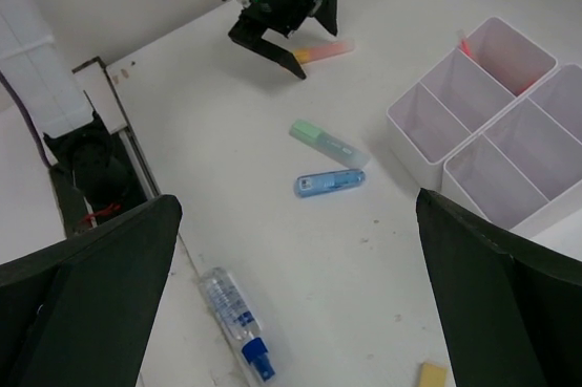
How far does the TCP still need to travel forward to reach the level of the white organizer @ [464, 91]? 27.7cm
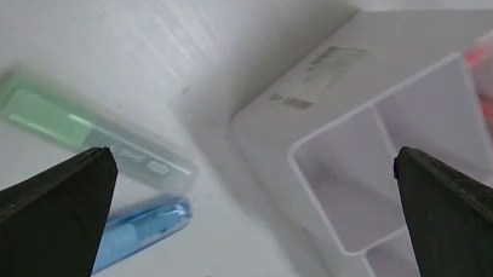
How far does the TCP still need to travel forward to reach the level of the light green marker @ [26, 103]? 6.6cm
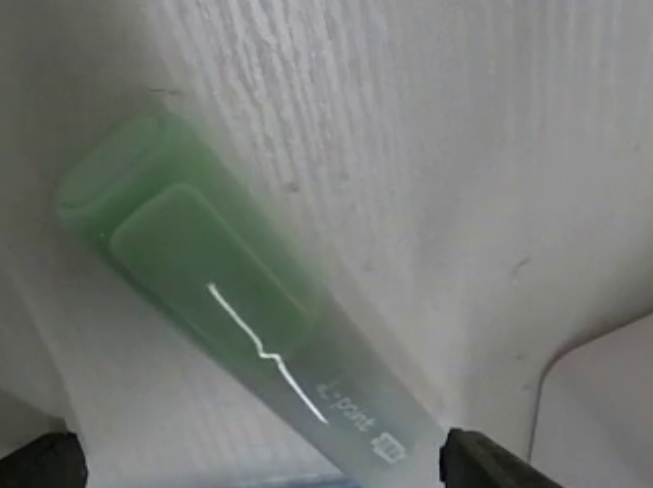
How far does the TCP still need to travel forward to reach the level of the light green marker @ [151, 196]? 0.6cm
